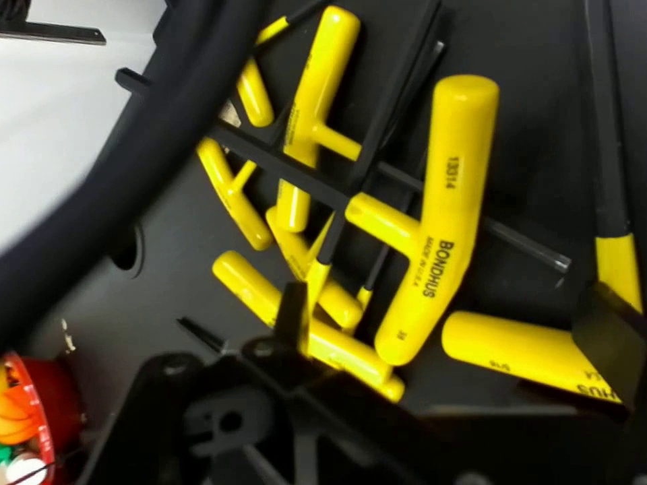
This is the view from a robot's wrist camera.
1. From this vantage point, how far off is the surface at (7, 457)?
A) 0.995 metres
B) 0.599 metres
B)
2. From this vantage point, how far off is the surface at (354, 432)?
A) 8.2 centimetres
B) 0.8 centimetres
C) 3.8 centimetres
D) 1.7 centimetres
A)
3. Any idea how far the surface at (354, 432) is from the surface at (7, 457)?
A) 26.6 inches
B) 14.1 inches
A)
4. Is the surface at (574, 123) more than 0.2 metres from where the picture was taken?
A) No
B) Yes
A)
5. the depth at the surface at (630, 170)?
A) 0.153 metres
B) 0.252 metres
A)
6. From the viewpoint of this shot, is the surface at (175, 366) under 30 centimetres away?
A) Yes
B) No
A)
